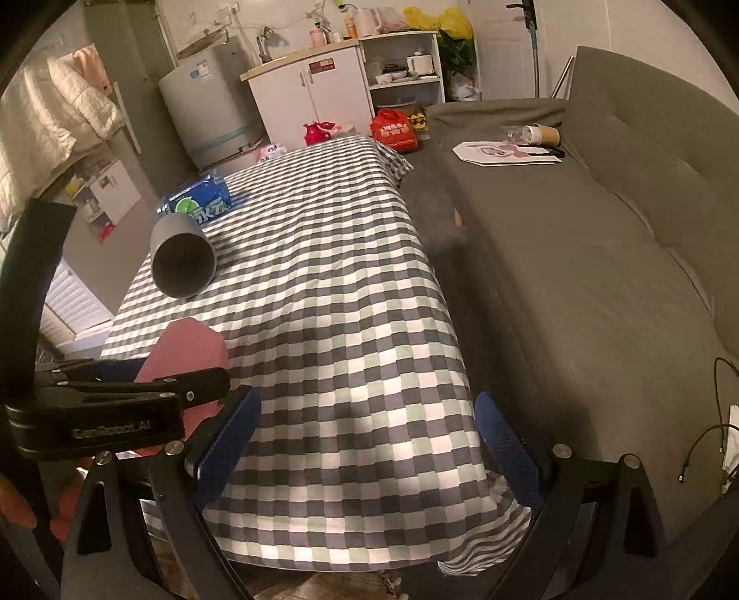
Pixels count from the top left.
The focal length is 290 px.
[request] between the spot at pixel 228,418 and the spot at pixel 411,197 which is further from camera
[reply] The spot at pixel 411,197
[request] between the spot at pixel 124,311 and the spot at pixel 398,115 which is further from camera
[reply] The spot at pixel 398,115
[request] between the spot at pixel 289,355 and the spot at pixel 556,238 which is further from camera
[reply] The spot at pixel 556,238
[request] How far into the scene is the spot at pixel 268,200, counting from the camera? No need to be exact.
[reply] Approximately 0.36 m
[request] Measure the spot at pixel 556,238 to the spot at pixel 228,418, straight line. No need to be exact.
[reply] Approximately 0.62 m
